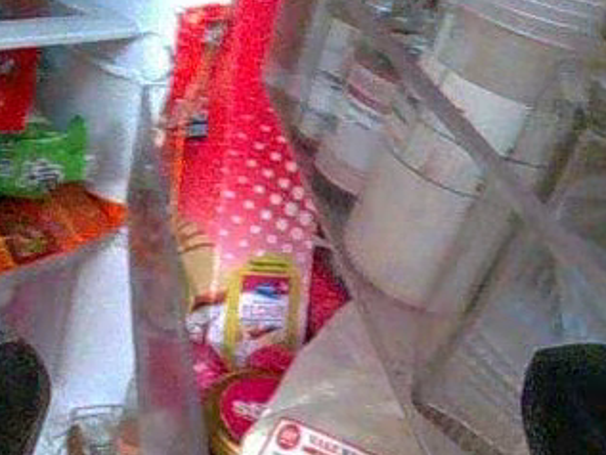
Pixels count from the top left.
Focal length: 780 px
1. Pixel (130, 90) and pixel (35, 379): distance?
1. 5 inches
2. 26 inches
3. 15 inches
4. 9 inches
2.
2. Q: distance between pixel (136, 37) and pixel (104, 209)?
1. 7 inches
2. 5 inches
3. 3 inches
1.
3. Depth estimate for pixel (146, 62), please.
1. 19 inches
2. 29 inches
2.
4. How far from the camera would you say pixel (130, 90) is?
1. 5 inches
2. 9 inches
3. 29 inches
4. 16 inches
3.
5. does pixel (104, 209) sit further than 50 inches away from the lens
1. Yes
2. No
2.
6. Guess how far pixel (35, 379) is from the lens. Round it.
4 inches
